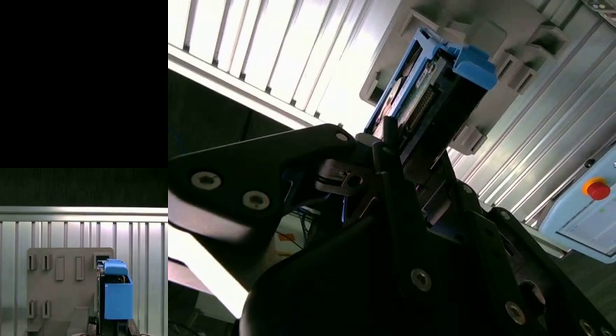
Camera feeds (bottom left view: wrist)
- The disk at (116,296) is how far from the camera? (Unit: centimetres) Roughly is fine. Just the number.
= 12
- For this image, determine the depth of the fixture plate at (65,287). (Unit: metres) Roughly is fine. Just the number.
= 0.43
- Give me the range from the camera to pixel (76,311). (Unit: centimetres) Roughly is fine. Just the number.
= 40
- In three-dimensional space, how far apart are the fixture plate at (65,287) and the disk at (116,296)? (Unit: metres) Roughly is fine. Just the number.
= 0.32
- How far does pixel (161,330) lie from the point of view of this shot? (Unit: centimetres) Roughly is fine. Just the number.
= 42
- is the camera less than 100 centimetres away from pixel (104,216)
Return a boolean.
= True
